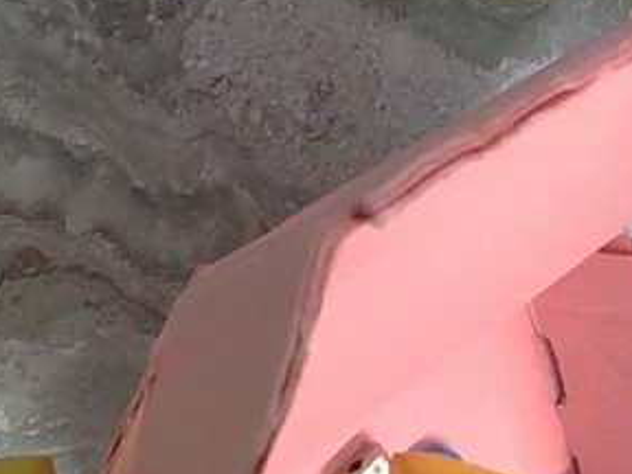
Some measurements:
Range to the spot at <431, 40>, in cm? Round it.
I'd say 24 centimeters.
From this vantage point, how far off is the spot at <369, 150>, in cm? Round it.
Estimated at 23 centimeters.
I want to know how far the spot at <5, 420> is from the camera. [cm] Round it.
It's 18 centimeters away.
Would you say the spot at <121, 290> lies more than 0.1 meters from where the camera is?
yes
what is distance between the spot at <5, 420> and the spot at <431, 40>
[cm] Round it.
Somewhere around 15 centimeters.
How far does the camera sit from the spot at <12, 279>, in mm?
About 180 millimeters from the camera.
